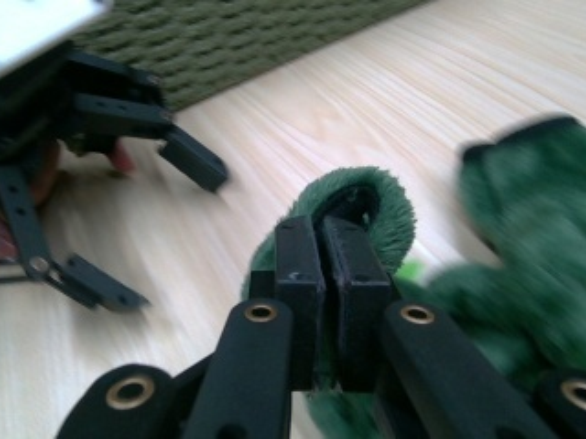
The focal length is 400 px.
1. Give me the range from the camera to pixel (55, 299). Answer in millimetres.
It's 204 mm away.
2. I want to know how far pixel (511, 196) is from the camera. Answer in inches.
The camera is 6.9 in from pixel (511, 196).
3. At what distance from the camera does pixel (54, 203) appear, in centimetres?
25.0 cm or so.
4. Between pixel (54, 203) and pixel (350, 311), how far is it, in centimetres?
Roughly 24.3 cm.
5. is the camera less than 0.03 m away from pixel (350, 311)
No
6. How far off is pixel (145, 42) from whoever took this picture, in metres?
Roughly 0.247 m from the viewpoint.
